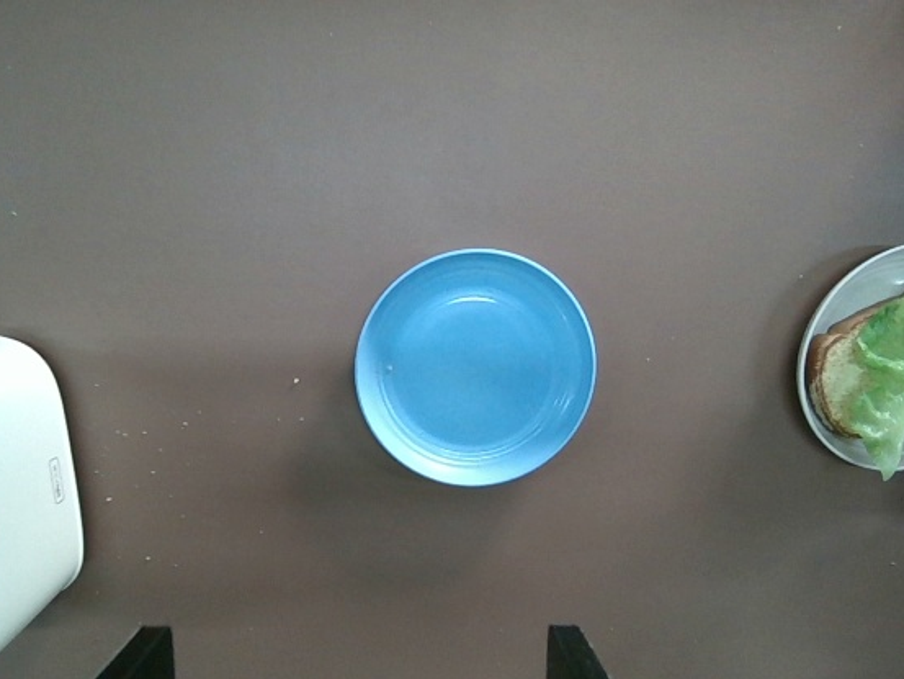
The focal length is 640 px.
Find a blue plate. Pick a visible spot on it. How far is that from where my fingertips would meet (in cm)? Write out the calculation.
Where the fingertips would meet: at (362, 639), depth ≈ 16.4 cm
Blue plate: at (474, 367), depth ≈ 53.5 cm
Ahead = object depth − fingertip depth = 53.5 − 16.4 = 37.1 cm
Right of the fingertips ≈ 7.1 cm
Down from the fingertips ≈ -9.0 cm
Distance = √(ahead² + right² + down²) = √(37.1² + 7.1² + (-9.0)²) = 38.8 cm
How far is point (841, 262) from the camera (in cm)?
53.4
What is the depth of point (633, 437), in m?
0.563
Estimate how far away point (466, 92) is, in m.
0.494
